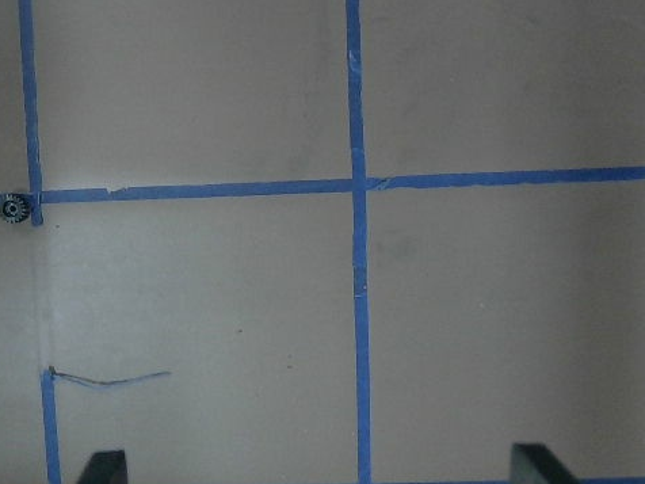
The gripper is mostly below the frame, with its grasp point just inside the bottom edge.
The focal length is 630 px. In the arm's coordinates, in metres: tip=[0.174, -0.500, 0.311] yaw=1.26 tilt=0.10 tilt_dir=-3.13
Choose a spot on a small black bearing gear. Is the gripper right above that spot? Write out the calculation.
Small black bearing gear: pixel (14, 210)
Spot straight below the gripper: (302, 308)
Error right in the picture ≈ -0.216 m
Error up in the picture ≈ 0.080 m
Picture right, in the arm's axes = (cos(yaw), sin(yaw)) = (cos(1.26), sin(1.26)) = (0.306, 0.952)
Picture up, in the arm's axes = (-sin(yaw), cos(yaw)) = (-0.952, 0.306)
Move = error right * picture right + error up * picture up = -0.216 * (0.306, 0.952) + 0.080 * (-0.952, 0.306) = (-0.142, -0.181) m
New position = tip + move = (0.174, -0.500) + (-0.142, -0.181) = (0.032, -0.681) m
Length of the move = sqrt((-0.142)^2 + (-0.181)^2) = 0.230 m
Lined up (within 0.02 m)? 0.230 >= 0.02, so no
